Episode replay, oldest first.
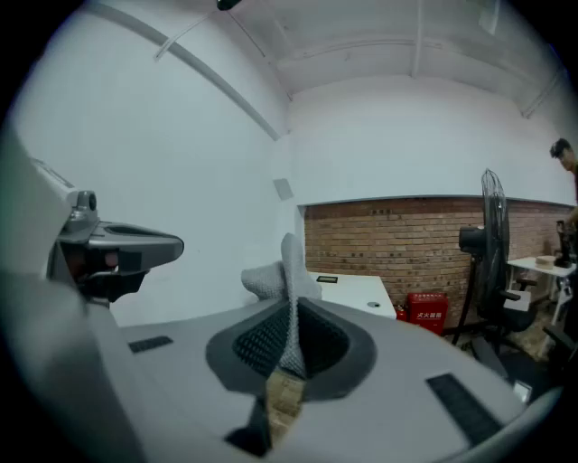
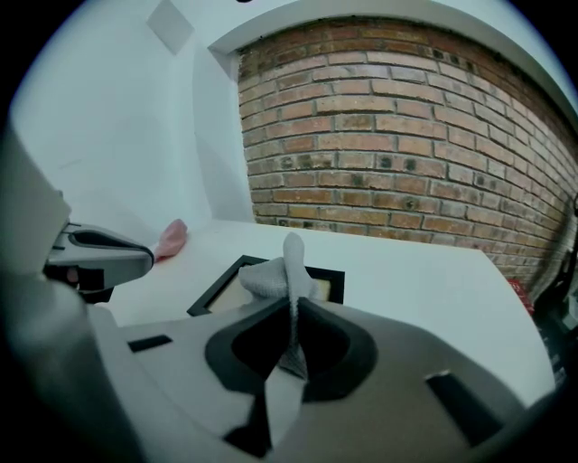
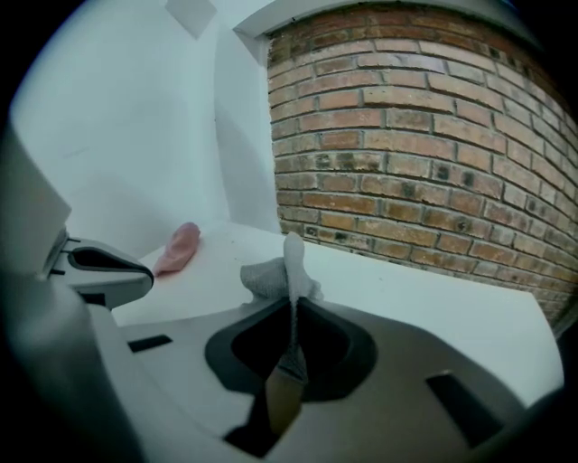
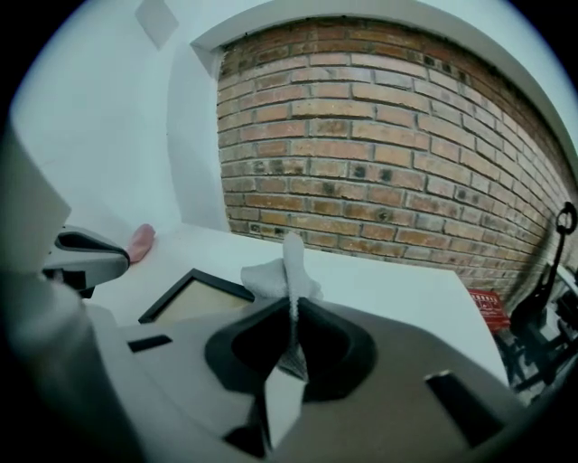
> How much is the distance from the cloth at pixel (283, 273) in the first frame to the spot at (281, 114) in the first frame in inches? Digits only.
73.0
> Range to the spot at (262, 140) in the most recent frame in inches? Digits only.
15.5
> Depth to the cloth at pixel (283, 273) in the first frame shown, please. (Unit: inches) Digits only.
4.8
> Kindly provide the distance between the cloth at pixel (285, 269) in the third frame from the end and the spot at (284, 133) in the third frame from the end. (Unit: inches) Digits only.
18.5
